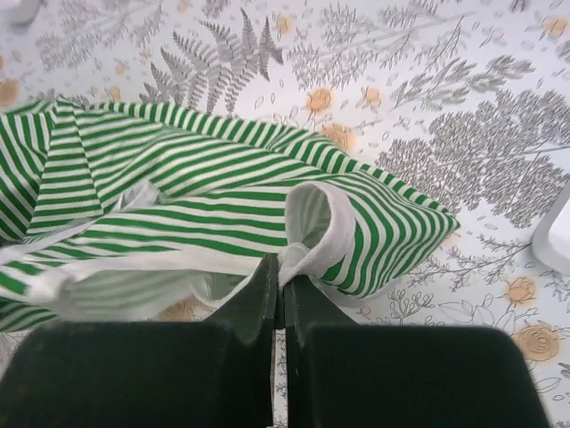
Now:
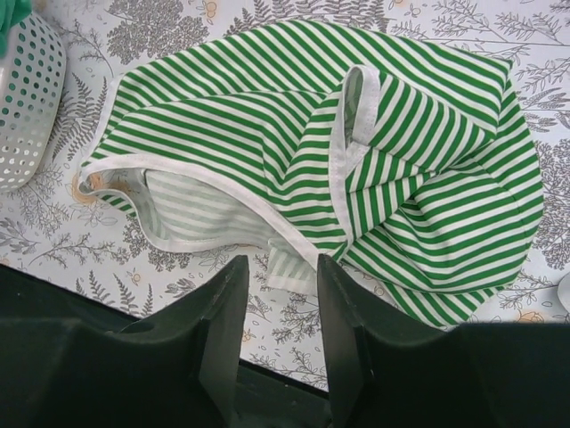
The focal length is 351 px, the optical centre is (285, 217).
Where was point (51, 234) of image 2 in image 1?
hidden
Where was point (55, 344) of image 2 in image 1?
on the gripper
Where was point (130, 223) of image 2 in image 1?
hidden
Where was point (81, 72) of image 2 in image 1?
hidden
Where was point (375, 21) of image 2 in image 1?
[269, 55]
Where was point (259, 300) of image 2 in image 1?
hidden
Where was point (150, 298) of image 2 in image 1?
hidden
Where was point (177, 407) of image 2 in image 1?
on the gripper
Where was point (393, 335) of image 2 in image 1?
on the gripper
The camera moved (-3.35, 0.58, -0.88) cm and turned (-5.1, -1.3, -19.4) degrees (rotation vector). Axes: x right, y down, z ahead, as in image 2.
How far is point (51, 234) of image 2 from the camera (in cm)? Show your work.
Same point in image 1: hidden, so can't triangulate
Estimated depth ≈ 38.4 cm
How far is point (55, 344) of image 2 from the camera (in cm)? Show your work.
Same point in image 1: it moves with the camera, so can't triangulate
Estimated depth ≈ 3.3 cm
